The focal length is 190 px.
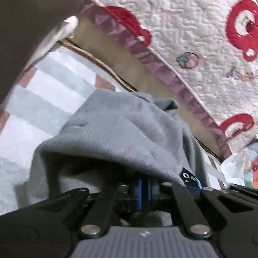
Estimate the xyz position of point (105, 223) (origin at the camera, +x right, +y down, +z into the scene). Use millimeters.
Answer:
(-10, 36, 65)

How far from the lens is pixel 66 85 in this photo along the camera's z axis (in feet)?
1.188

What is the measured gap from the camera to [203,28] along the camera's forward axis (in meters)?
0.482

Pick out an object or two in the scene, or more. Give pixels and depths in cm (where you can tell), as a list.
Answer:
- striped rug (47, 93): 30.6 cm
- grey sweater (122, 133)

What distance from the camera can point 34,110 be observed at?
26.2 centimetres

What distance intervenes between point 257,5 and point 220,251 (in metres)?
0.779

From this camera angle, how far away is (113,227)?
6.4 cm

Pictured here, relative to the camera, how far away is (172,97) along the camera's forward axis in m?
0.653

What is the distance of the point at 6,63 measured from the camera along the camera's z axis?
149 millimetres

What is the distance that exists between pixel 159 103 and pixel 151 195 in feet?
1.449

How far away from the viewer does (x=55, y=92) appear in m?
0.325

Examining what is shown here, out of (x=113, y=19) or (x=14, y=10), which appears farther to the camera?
(x=113, y=19)

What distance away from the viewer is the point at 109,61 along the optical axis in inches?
21.68

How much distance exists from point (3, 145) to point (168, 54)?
514 mm

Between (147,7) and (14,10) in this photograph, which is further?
(147,7)

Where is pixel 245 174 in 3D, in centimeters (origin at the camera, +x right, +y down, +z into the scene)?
(65.8, 25.8, 87.6)

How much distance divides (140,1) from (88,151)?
469 mm
